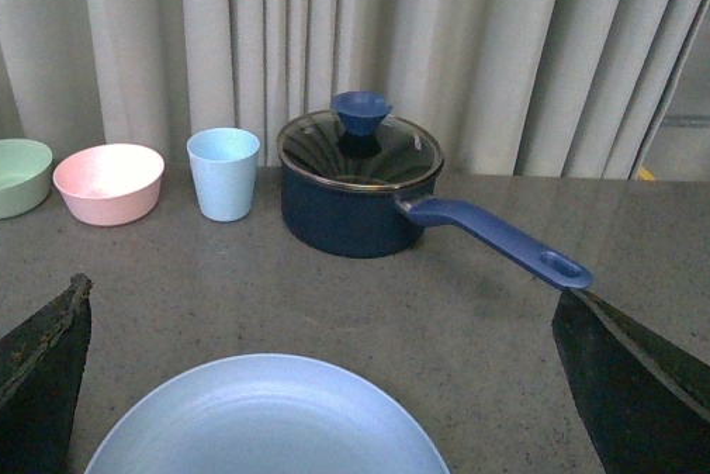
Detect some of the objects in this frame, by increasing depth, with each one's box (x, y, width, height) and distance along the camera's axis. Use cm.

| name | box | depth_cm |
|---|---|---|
| dark blue saucepan | [277, 91, 315, 199] | 51.9 |
| light blue cup | [187, 128, 73, 94] | 55.8 |
| pink bowl | [53, 143, 111, 83] | 65.8 |

